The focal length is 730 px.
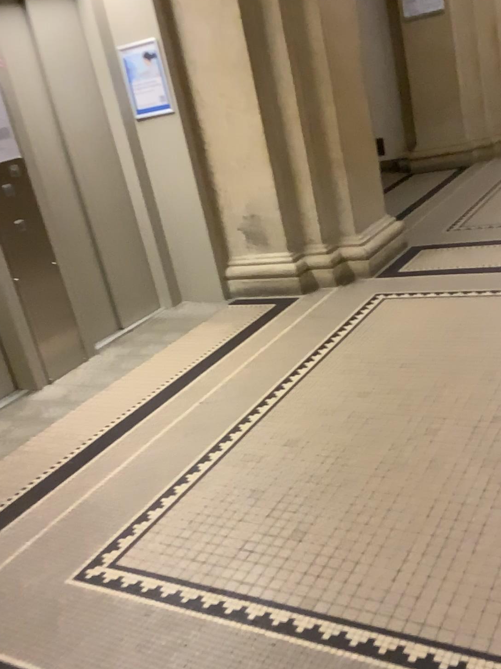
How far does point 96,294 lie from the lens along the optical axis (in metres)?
4.75

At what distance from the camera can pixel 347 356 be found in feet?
11.9

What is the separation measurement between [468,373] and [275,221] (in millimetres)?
2037

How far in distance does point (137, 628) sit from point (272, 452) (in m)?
0.96

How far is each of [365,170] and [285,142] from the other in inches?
24.6

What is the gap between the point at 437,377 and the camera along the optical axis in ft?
10.4

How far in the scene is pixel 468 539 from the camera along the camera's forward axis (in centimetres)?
214

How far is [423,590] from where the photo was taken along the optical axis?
6.50 ft

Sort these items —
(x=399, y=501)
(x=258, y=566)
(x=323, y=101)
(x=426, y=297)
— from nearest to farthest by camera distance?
(x=258, y=566) < (x=399, y=501) < (x=426, y=297) < (x=323, y=101)

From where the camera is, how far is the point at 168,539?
249 centimetres

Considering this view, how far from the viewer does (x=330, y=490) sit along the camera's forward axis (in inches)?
101

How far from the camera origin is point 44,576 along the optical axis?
244 cm

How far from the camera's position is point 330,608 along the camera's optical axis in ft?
6.57

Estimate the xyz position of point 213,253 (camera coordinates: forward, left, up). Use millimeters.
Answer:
(4954, 252, 557)

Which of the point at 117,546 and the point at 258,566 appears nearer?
the point at 258,566

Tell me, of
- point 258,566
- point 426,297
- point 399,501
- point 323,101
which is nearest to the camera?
point 258,566

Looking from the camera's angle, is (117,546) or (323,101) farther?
(323,101)

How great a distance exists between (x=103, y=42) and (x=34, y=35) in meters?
0.47

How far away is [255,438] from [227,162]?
232 cm

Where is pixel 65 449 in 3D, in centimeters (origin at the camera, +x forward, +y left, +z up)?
(332, 84, -52)

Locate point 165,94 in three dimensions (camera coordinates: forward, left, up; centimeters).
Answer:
(465, 55, 154)

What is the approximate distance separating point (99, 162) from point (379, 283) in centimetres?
198
